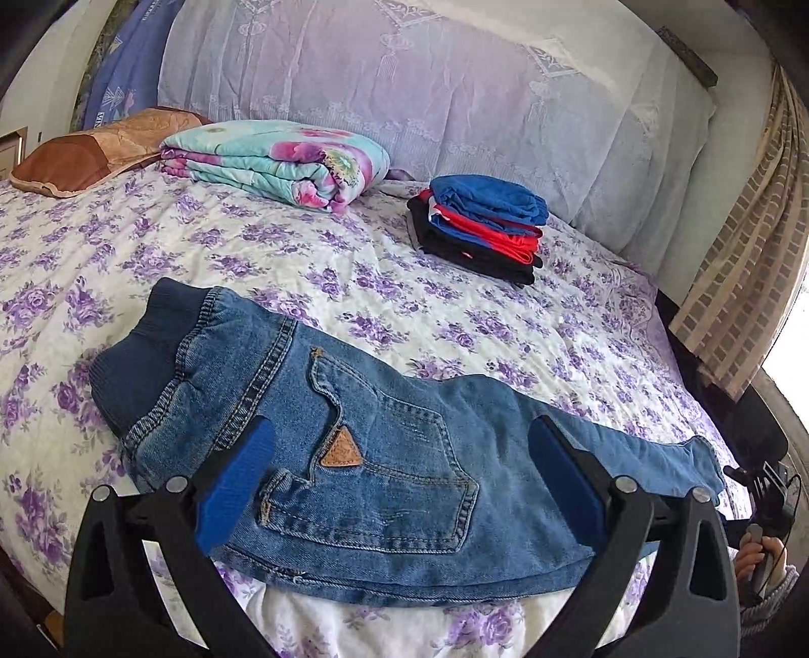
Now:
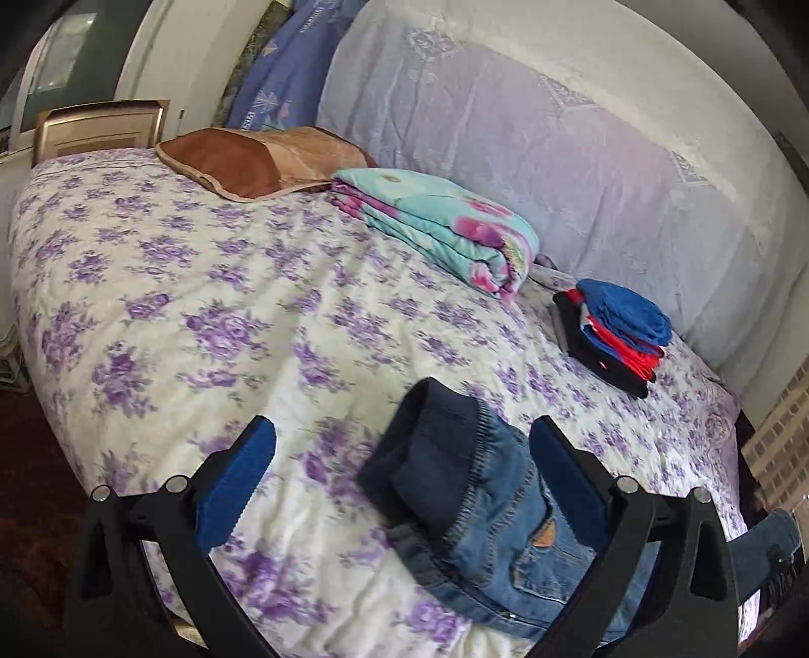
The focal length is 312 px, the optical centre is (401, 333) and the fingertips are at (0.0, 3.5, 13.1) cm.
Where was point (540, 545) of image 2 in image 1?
[336, 465]
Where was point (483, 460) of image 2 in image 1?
[187, 347]
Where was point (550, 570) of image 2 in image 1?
[367, 501]
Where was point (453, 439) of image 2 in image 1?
[169, 336]
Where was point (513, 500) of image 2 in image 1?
[246, 400]
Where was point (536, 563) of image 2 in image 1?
[321, 491]
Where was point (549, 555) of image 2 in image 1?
[364, 479]
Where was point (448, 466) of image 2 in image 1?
[153, 366]
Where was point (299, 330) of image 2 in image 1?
[76, 280]
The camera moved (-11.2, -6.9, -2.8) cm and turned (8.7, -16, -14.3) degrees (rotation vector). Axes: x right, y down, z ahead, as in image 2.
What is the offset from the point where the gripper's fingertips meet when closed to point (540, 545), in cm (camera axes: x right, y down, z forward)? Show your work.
Match in image 1: (336, 465)
Lens distortion: too large to triangulate
Estimated depth ≈ 16.4 cm
Right of the camera ≈ 9.7 cm
Down from the camera ≈ 14.8 cm
From the fingertips = (right, down, depth) - fingertips = (9.7, 14.8, 16.4) - (0.0, 3.5, 13.1) = (9.7, 11.3, 3.3) cm
Between the fingers? no
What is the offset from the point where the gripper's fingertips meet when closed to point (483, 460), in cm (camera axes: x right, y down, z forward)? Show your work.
Match in image 1: (187, 347)
Lens distortion: too large to triangulate
Estimated depth ≈ 17.1 cm
Right of the camera ≈ 4.9 cm
Down from the camera ≈ 7.6 cm
From the fingertips = (right, down, depth) - fingertips = (4.9, 7.6, 17.1) - (0.0, 3.5, 13.1) = (4.9, 4.1, 4.0) cm
Between the fingers? no
